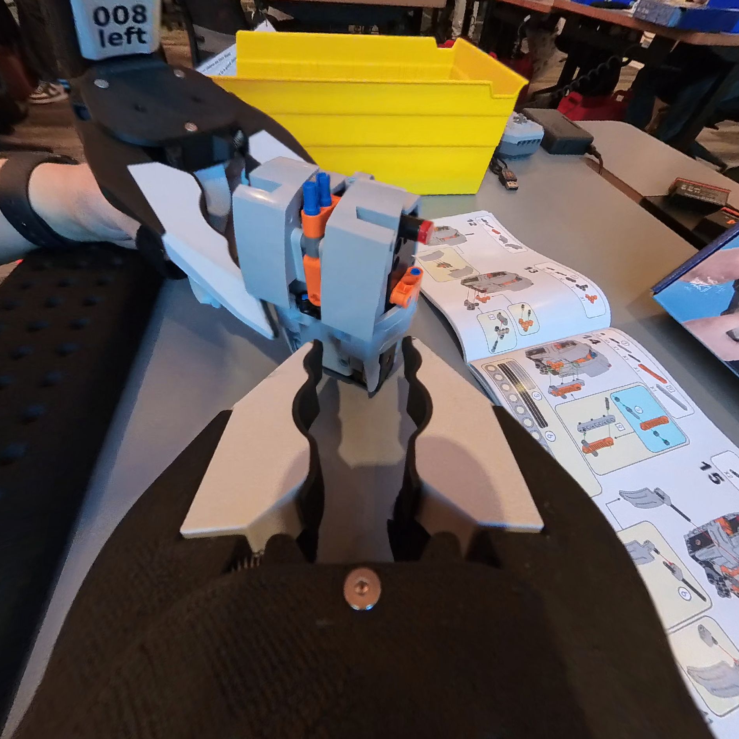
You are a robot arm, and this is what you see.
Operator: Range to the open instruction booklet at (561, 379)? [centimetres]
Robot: About 20.2 centimetres.
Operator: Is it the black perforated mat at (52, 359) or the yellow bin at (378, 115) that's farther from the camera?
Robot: The yellow bin.
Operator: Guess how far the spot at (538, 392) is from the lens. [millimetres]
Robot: About 196 millimetres.
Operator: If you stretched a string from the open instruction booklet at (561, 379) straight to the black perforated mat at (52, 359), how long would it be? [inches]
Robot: About 12.0 inches.
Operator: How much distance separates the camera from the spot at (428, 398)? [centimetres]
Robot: About 9.7 centimetres.
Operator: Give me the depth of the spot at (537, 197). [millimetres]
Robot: About 370 millimetres.
